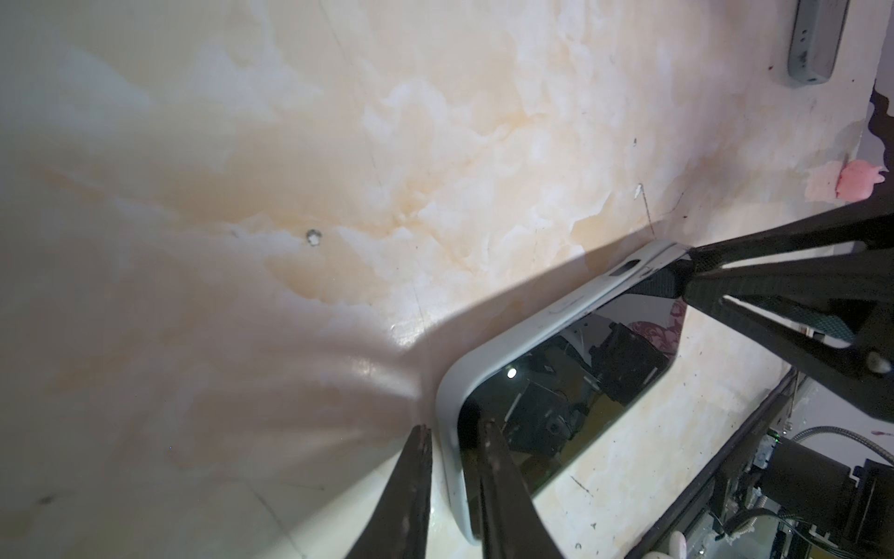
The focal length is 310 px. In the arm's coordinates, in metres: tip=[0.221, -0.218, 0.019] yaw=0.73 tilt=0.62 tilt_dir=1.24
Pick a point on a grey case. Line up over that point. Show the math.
Grey case: pixel (450, 402)
Spot straight below the gripper: (449, 445)
Offset right in the picture ≈ 0.002 m
Offset up in the picture ≈ 0.013 m
Picture right, in the arm's axes = (cos(yaw), sin(yaw)) = (cos(0.73), sin(0.73)) = (0.745, 0.667)
Picture up, in the arm's axes = (-sin(yaw), cos(yaw)) = (-0.667, 0.745)
Move = offset right · picture right + offset up · picture up = 0.002 · (0.745, 0.667) + 0.013 · (-0.667, 0.745) = (-0.007, 0.011) m
Goal = tip + move = (0.221, -0.218) + (-0.007, 0.011) = (0.214, -0.207) m
Length of the move = √((-0.007)² + 0.011²) = 0.013 m
Lined up to begin with (within 0.02 m)? 0.013 < 0.02, so yes
